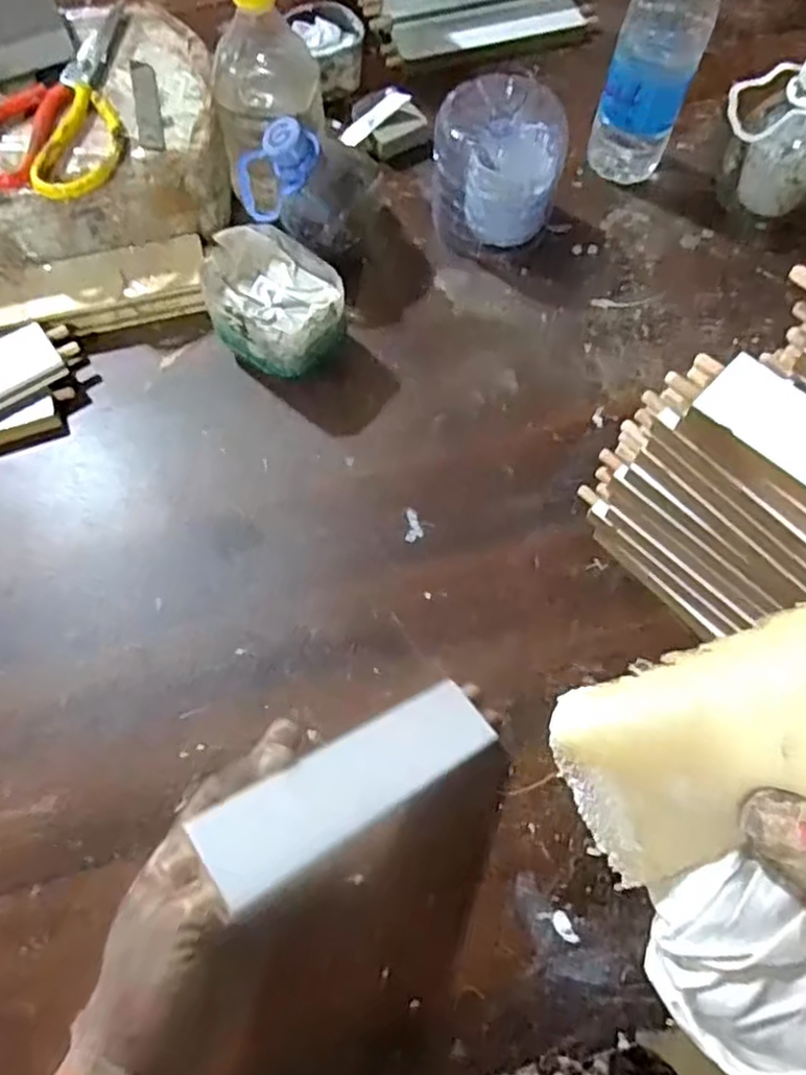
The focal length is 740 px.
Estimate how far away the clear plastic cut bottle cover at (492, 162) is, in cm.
62.5
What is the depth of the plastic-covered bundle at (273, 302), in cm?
57.3
